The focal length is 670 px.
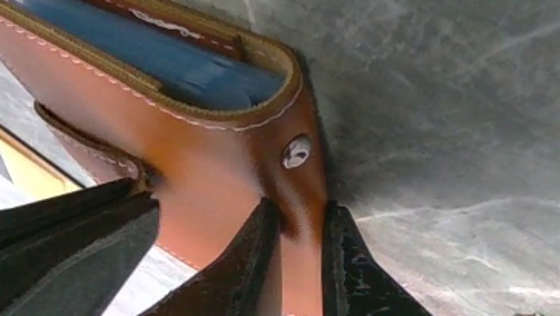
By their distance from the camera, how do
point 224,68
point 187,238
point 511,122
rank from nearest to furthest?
point 511,122, point 224,68, point 187,238

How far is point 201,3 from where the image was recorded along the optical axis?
0.117 m

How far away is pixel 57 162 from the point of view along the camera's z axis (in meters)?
0.287

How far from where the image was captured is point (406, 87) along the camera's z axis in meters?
0.103

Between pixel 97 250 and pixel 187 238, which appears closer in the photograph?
pixel 97 250

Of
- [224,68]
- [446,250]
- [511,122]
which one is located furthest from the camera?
[446,250]

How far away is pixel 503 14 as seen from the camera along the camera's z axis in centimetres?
7.9

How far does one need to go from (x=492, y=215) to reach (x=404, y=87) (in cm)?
3.3

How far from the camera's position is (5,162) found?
0.352 m

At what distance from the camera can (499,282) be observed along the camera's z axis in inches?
5.59

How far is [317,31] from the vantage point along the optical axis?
0.343ft

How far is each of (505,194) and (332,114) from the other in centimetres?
3.4

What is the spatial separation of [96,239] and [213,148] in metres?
0.044

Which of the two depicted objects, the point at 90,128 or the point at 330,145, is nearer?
the point at 330,145

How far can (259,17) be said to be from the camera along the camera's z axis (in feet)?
0.363

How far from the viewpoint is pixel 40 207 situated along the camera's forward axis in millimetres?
152

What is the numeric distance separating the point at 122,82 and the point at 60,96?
1.49 inches

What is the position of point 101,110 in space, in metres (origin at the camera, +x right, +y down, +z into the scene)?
(-0.036, -0.010, 0.140)

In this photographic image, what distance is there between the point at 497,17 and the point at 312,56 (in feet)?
0.123

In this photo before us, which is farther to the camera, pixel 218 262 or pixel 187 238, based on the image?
pixel 187 238

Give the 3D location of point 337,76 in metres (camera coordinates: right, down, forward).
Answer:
(0.010, -0.014, 0.112)

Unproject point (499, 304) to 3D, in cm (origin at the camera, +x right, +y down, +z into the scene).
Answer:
(5.1, 3.4, 15.1)
